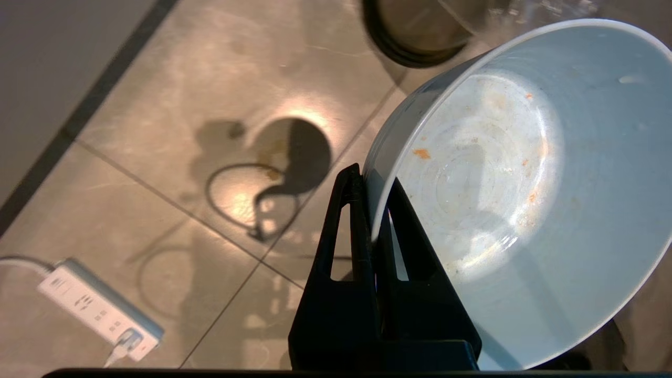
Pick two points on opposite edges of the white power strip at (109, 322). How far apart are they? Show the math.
True size ≈ 20.4 cm
Edge pixels: (51, 271), (145, 355)
Size in pixels = √((145 − 51)² + (355 − 271)²) = 126 px
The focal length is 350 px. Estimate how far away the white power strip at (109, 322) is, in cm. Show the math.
Depth = focal length × true size ÷ size in pixels = 350 × 20.4 ÷ 126 = 56.7 cm
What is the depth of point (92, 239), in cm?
57.1
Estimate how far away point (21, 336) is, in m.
0.57
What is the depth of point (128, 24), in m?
0.44
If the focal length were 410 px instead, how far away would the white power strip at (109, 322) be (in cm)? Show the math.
Depth = focal length × true size ÷ size in pixels = 410 × 20.4 ÷ 126 = 66.4 cm
